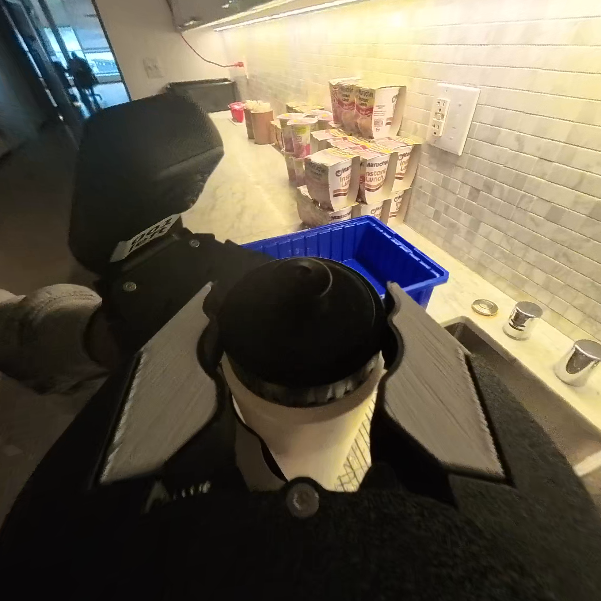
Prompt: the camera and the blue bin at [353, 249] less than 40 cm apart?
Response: No

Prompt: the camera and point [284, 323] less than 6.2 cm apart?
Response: No

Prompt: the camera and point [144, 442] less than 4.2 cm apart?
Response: No

